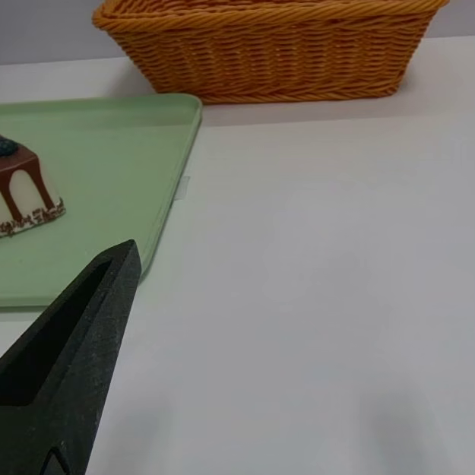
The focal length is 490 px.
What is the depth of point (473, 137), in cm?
37.5
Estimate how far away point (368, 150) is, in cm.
36.9
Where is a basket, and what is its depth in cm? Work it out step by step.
Location: (223, 50)
Edges: (125, 51), (413, 51)
Size in pixels = 413 - 125 = 288 px
Actual size ~ 23.7 cm
Depth = focal length * actual size / size in pixels = 490 * 23.7 / 288 = 40.3 cm
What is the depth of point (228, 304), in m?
0.26
